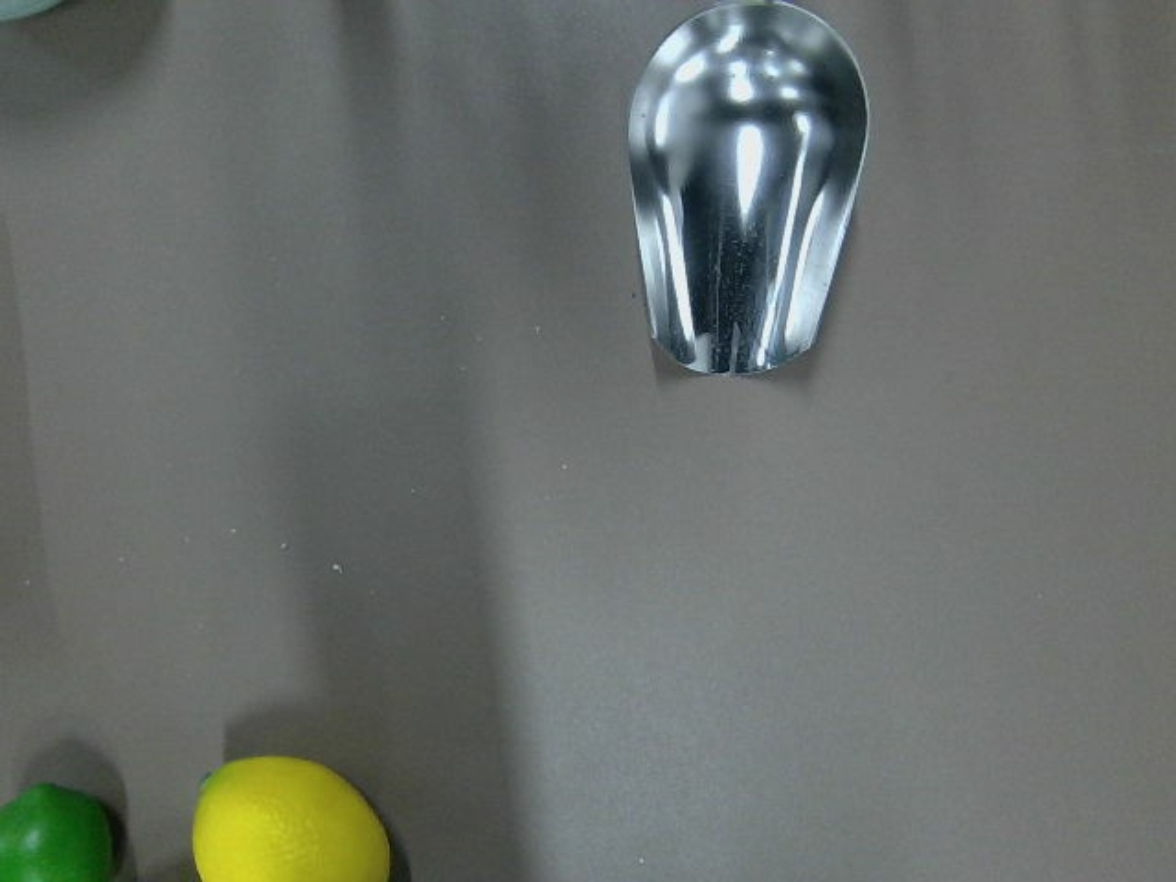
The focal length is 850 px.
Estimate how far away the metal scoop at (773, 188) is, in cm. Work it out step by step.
True size ~ 9.3 cm
Edges: (633, 188), (855, 188)
Size in the image = 855 - 633 = 222 px
Depth = focal length * true size / size in the image = 850 * 9.3 / 222 = 35.6 cm
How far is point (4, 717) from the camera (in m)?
0.401
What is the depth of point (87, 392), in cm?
39.6
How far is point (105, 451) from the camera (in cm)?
39.6
